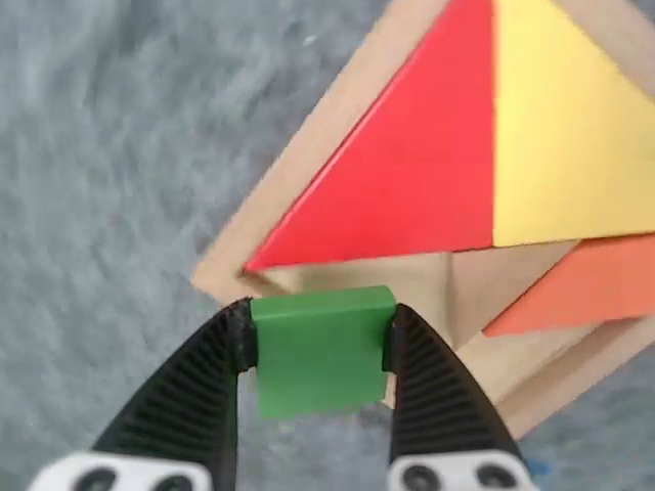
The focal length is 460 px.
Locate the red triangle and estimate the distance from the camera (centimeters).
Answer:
(399,174), 11.8 centimeters

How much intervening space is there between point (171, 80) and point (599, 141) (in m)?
0.108

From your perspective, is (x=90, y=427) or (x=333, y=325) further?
(x=90, y=427)

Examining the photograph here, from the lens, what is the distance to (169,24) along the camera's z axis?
4.38 inches

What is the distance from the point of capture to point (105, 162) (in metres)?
0.126

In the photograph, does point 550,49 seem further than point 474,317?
No

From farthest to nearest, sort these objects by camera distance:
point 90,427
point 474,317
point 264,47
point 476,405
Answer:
point 90,427 → point 474,317 → point 264,47 → point 476,405

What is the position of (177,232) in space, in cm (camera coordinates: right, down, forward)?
(-4.7, -0.4, 13.5)

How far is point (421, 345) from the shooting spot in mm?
108

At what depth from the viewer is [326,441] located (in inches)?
6.78

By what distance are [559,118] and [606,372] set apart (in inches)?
3.36

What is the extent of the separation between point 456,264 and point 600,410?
89 mm

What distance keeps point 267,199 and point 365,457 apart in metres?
0.111

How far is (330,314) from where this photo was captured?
116 millimetres

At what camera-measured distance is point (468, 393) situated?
93mm

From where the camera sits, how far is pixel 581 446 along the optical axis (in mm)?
174

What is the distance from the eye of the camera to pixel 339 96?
0.364 feet

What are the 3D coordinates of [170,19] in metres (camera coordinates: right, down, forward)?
(-0.040, -0.054, 0.111)
